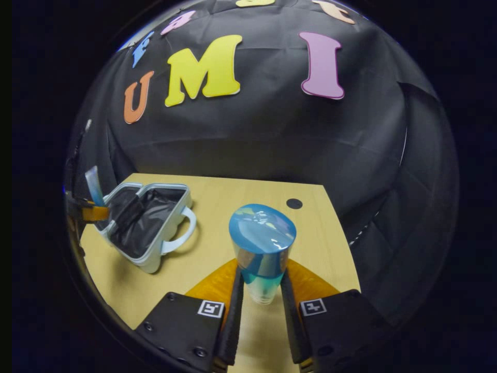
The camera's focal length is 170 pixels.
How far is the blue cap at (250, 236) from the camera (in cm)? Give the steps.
True span ≈ 3.3 cm
Endpoints: (229, 229), (289, 249)
Apparent span = √((289 - 229)² + (249 - 229)²) = 63 px
Distance from the camera = focal length × true span / apparent span = 170 × 3.3 / 63 = 8.9 cm
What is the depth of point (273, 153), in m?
0.645
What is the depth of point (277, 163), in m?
0.673
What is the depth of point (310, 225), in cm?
51.1
